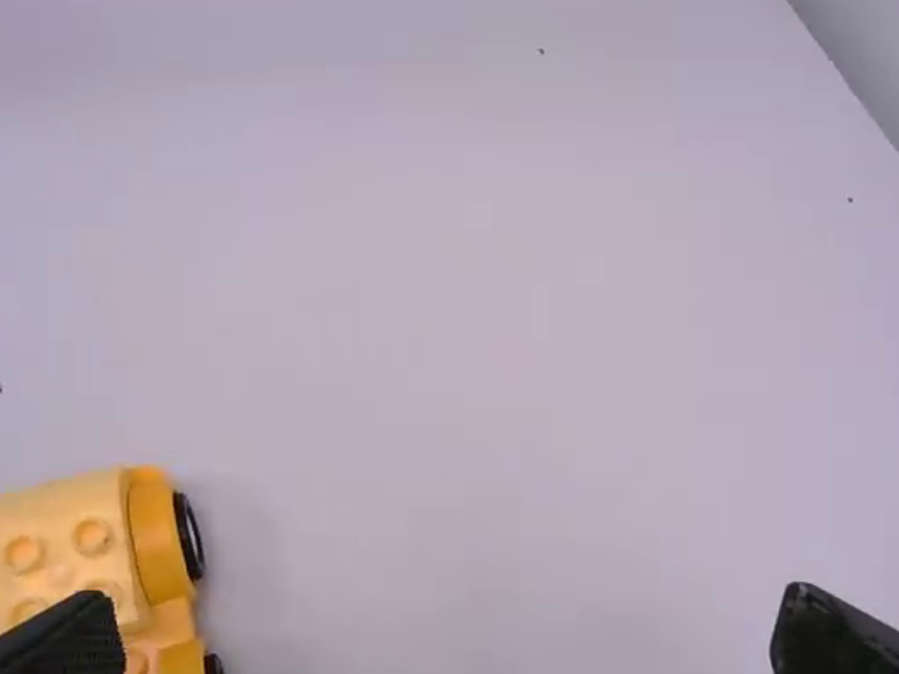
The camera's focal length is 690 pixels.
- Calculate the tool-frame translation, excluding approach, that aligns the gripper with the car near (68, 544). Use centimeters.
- 9.5 cm to the left and 4.1 cm down
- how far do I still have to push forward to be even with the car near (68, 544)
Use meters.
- 0.065 m
